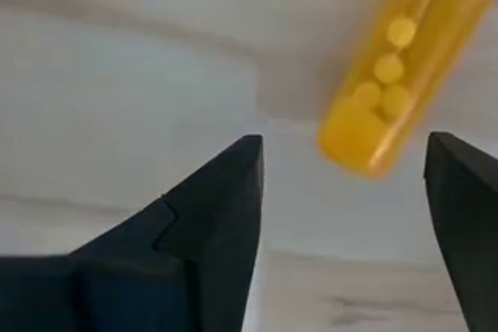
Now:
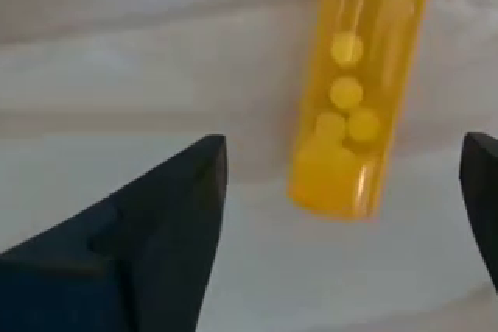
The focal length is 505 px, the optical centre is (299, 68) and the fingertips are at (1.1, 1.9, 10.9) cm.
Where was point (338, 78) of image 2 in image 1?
[385, 55]
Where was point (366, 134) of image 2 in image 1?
[396, 108]
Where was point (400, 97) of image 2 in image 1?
[435, 85]
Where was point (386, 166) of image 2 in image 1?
[407, 138]
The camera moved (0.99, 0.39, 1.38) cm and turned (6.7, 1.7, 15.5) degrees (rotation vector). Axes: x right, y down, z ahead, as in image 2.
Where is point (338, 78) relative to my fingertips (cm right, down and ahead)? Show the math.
In image 1: (385, 55)
Lens distortion: small
With the camera's turn undone = (385, 55) rotated by (-6.7, -1.7, -15.5) degrees = (371, 93)
Parallax in x = 371 − 338 = 33 px
Pixels from centre = 371 − 299 = 72 px
Depth = (focal length × move right − pixels from centre × move ahead) ÷ parallax = (505 × 0.99 − 72 × 1.38) ÷ 33 = (499.95 − 99.36) ÷ 33 = 400.59 ÷ 33 = 12.1 cm
Right of the camera = (x − centre x) × depth ÷ focal length = (338 − 299) × 12.1 ÷ 505 = 0.9 cm
Down from the camera = (y − centre y) × depth ÷ focal length = (78 − 68) × 12.1 ÷ 505 = 0.2 cm
Offset = (right, down, depth) − fingertips = (0.9, 0.2, 12.1) − (1.1, 1.9, 10.9) = (-0.2, -1.7, 1.2) cm
Between the fingers? no
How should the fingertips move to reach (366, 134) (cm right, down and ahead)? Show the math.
In image 1: (396, 108)
Lens distortion: small
With the camera's turn undone = (396, 108) rotated by (-6.7, -1.7, -15.5) degrees = (397, 141)
Parallax in x = 397 − 366 = 31 px
Pixels from centre = 397 − 299 = 98 px
Depth = (focal length × move right − pixels from centre × move ahead) ÷ parallax = (505 × 0.99 − 98 × 1.38) ÷ 31 = (499.95 − 135.24) ÷ 31 = 364.71 ÷ 31 = 11.8 cm
Right of the camera = (x − centre x) × depth ÷ focal length = (366 − 299) × 11.8 ÷ 505 = 1.6 cm
Down from the camera = (y − centre y) × depth ÷ focal length = (134 − 68) × 11.8 ÷ 505 = 1.5 cm
Offset = (right, down, depth) − fingertips = (1.6, 1.5, 11.8) − (1.1, 1.9, 10.9) = (0.5, -0.4, 0.9) cm
Between the fingers? maybe
